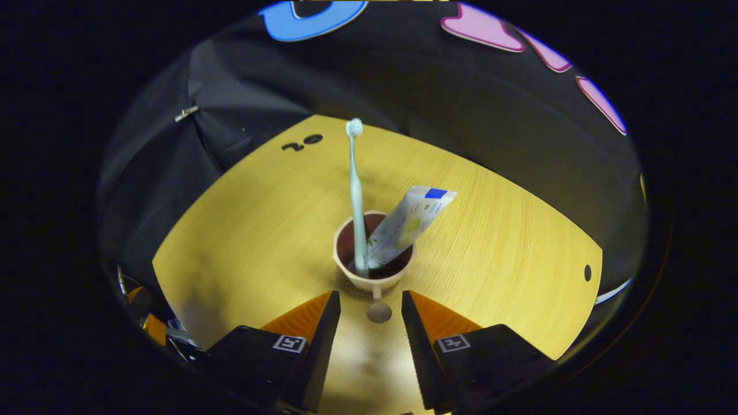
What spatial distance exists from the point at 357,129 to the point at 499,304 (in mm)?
340

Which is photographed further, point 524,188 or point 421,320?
point 524,188

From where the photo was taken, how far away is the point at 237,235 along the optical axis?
11.47 inches

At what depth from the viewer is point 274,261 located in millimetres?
263

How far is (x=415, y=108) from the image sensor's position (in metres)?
0.332

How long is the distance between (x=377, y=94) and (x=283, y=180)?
307mm

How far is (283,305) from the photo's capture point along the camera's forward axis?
22.1 centimetres

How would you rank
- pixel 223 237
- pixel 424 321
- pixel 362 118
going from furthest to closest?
pixel 362 118 → pixel 223 237 → pixel 424 321

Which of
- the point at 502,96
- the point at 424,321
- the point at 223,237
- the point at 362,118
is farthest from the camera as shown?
the point at 362,118

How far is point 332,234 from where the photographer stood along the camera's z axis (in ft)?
0.954

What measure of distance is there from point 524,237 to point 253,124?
91.8cm

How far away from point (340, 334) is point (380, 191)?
280mm

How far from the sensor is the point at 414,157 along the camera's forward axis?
0.395 metres

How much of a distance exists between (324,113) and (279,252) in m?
0.514

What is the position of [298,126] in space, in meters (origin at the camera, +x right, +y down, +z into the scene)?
(-0.237, -0.325, 0.522)

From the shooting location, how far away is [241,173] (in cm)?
40.0

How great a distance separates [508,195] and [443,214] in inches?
7.30

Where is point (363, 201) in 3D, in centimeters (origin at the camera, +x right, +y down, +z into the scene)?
(-1.1, -2.2, 32.8)

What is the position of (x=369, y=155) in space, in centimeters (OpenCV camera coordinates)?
(0.1, -14.8, 40.4)

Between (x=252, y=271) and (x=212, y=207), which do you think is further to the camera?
(x=212, y=207)

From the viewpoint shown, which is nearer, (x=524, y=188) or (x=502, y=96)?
(x=502, y=96)

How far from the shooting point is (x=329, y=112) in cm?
50.5

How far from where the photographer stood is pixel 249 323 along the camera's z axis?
0.195 metres
